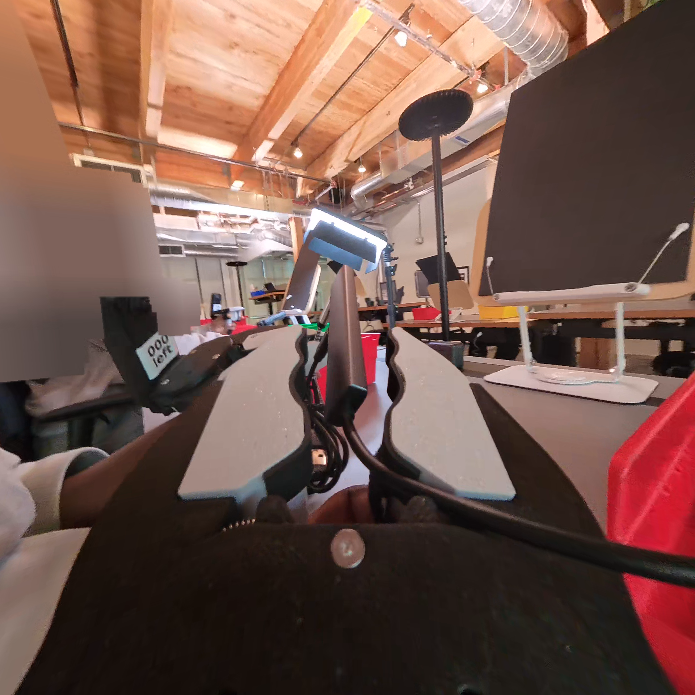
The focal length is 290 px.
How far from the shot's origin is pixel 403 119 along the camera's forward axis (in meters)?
1.64

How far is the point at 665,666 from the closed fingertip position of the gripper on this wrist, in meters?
0.15

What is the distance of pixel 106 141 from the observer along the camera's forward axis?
397.2cm

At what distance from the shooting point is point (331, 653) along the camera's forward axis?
0.129ft

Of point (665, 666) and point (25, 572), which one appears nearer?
point (665, 666)

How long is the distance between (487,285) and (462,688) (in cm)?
64.1

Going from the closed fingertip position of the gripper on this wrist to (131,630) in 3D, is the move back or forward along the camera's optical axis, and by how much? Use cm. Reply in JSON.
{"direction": "back", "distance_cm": 10.4}

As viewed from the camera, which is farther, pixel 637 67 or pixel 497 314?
pixel 497 314

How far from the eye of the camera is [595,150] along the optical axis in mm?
472

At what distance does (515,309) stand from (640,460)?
2.22 m

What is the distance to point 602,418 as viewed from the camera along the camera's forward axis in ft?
1.21

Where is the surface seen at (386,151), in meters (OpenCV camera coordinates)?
(0.553, -2.782, 4.146)

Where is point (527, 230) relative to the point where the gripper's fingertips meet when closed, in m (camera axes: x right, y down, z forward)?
(0.333, -0.209, 0.394)

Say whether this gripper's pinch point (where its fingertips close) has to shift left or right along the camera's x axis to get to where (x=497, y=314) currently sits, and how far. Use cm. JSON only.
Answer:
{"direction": "right", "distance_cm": 104.3}

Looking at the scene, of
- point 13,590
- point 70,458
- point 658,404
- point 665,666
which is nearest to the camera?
point 665,666

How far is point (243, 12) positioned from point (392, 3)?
50.89 inches

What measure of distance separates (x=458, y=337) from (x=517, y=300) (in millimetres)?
1622

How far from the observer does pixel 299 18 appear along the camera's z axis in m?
2.58

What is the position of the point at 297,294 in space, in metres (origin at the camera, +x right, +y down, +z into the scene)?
(-0.238, -0.254, 1.395)

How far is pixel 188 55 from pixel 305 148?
2.05 metres

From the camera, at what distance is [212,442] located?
7.3 cm

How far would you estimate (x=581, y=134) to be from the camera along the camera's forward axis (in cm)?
49.2

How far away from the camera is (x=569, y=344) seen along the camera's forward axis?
71.86 inches

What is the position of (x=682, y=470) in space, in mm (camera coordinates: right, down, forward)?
(162, 60, 141)

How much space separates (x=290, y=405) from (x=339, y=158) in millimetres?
5295

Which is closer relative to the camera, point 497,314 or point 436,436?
point 436,436

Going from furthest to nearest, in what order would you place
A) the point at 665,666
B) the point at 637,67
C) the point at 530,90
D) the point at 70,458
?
the point at 530,90 > the point at 637,67 > the point at 70,458 > the point at 665,666
